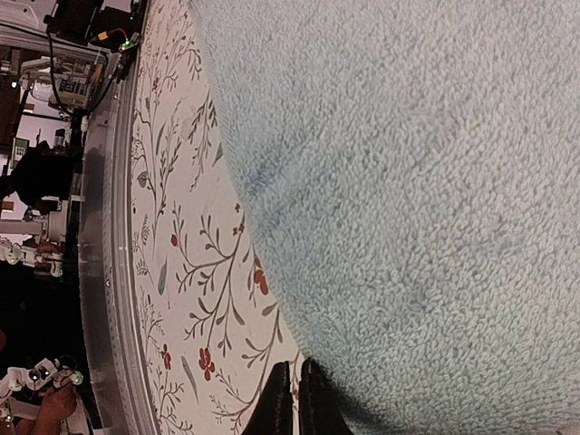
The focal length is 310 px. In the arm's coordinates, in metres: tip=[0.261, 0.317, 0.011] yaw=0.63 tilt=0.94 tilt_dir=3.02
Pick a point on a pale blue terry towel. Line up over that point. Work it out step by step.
Pale blue terry towel: at (401, 133)
Where the gripper would land: (297, 372)
Offset right in the picture ≈ 0.044 m
Offset up in the picture ≈ 0.067 m
Picture right, in the arm's axes = (cos(yaw), sin(yaw)) = (cos(0.63), sin(0.63)) = (0.808, 0.589)
Picture up, in the arm's axes = (-sin(yaw), cos(yaw)) = (-0.589, 0.808)
Move = offset right · picture right + offset up · picture up = 0.044 · (0.808, 0.589) + 0.067 · (-0.589, 0.808) = (-0.004, 0.080) m
Target = tip + move = (0.261, 0.317) + (-0.004, 0.080) = (0.257, 0.397) m
Distance to move = √((-0.004)² + 0.080²) = 0.080 m
Lined up already (within 0.02 m)? 0.080 ≥ 0.02, so no
